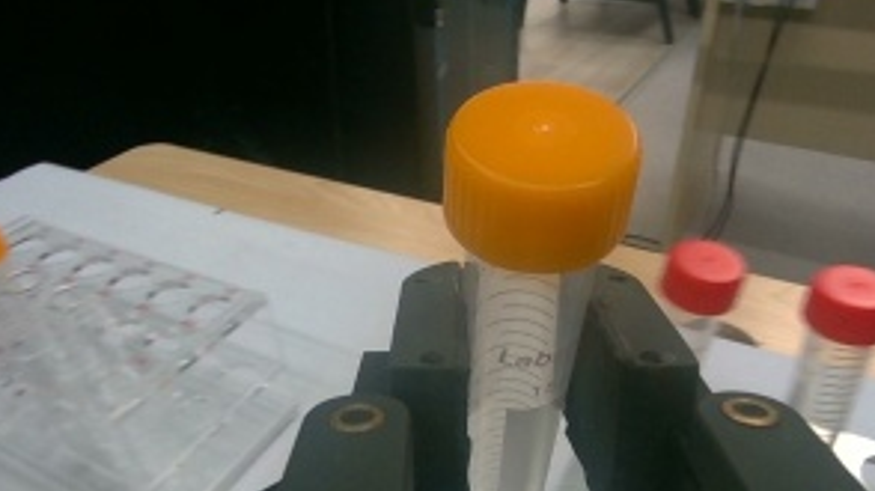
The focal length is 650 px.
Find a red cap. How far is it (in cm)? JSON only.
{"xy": [703, 272], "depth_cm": 16.9}
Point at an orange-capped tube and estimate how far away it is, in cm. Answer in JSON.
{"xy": [543, 150], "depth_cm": 6.0}
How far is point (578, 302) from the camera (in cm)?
7.2
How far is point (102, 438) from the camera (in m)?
0.267
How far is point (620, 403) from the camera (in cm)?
7.7
